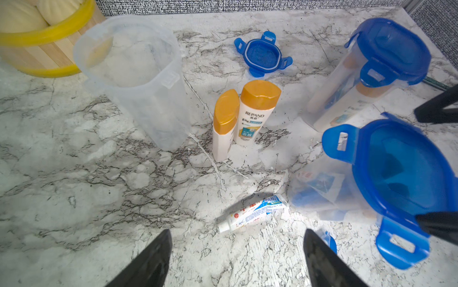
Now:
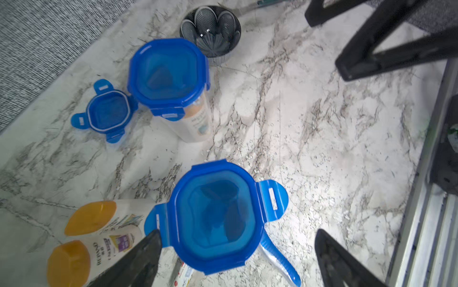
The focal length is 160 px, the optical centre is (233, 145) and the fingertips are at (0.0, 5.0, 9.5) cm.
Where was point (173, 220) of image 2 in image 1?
[362, 146]
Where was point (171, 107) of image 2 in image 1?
[389, 69]
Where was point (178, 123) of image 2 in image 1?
[348, 92]
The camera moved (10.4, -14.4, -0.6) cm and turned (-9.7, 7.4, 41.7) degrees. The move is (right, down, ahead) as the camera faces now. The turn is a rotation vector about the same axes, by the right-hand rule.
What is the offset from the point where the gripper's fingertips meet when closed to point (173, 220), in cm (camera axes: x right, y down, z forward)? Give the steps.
In image 1: (362, 146)
Lens distortion: small
With the camera's turn undone = (362, 146) rotated by (9.7, -7.4, -41.7) degrees = (299, 45)
Parallax in y = 45 - 220 = -175 px
Pixels from centre = 45 - 145 = -100 px
Depth = (focal length * move down - pixels from centre * move ahead) / parallax = (160 * (-14.4) - (-100) * (-0.6)) / (-175) = (-2304 - 60) / (-175) = -2364 / (-175) = 13.5 cm
Right of the camera ≈ -5.1 cm
Down from the camera ≈ 5.8 cm
From the fingertips = (right, down, depth) - fingertips = (-5.1, 5.8, 13.5) - (0.0, 5.0, 9.5) = (-5.1, 0.8, 4.0) cm
Would closing now pinch that exact spot? no
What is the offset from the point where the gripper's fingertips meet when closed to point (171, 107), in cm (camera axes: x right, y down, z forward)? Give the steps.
In image 1: (389, 69)
Lens distortion: small
With the camera's turn undone = (389, 69) rotated by (9.7, -7.4, -41.7) degrees = (273, -44)
Parallax in y = -44 - 107 = -151 px
Pixels from centre = -44 - 145 = -189 px
Depth = (focal length * move down - pixels from centre * move ahead) / parallax = (160 * (-14.4) - (-189) * (-0.6)) / (-151) = (-2304 - 113.4) / (-151) = -2417.4 / (-151) = 16.0 cm
Right of the camera ≈ -6.3 cm
Down from the camera ≈ -3.5 cm
From the fingertips = (right, down, depth) - fingertips = (-6.3, -3.5, 16.0) - (0.0, 5.0, 9.5) = (-6.3, -8.5, 6.5) cm
Would closing now pinch that exact spot? no
